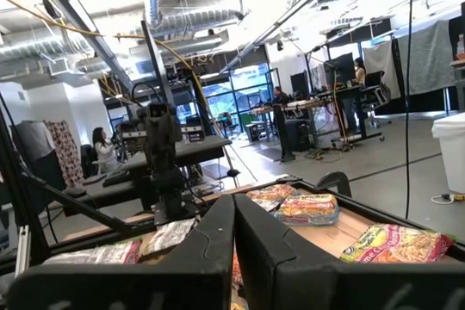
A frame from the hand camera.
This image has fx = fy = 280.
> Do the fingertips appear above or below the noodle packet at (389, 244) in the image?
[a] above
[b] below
a
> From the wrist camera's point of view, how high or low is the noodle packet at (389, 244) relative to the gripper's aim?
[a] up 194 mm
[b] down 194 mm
b
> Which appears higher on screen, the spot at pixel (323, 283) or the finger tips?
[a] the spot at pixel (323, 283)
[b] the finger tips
b
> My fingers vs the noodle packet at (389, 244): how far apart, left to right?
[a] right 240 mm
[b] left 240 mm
a
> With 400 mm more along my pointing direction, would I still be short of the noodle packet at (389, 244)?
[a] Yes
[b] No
b
